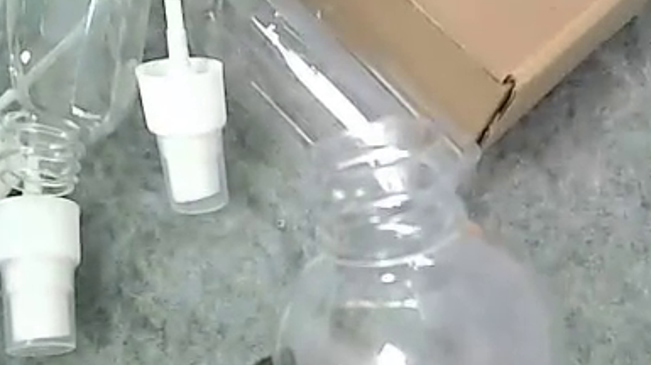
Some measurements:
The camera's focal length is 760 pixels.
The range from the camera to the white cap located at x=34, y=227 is 207 millimetres.
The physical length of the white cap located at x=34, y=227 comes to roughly 44 millimetres.
